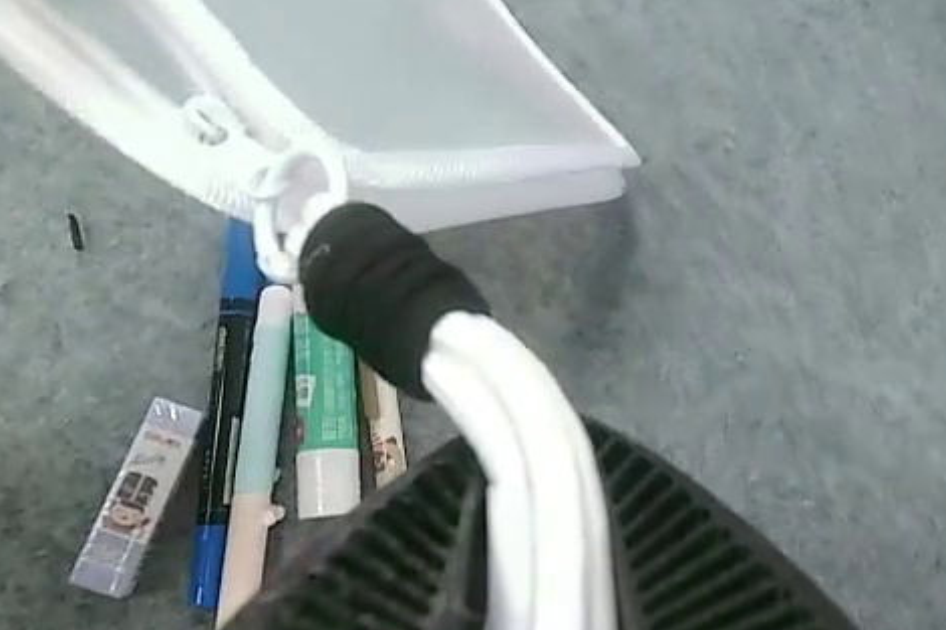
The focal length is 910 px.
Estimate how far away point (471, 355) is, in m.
0.127
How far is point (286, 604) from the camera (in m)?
0.090
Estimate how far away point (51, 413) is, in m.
0.287
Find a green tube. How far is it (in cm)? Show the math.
Location: (325, 407)
Endpoints: (297, 415), (359, 414)
Span in the image = sqrt((359 - 297)^2 + (415 - 414)^2) = 62 px
Actual span: about 1.9 cm
Depth = focal length * actual span / span in the image = 910 * 1.9 / 62 = 27.9 cm
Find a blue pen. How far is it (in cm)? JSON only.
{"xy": [224, 419], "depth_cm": 29.1}
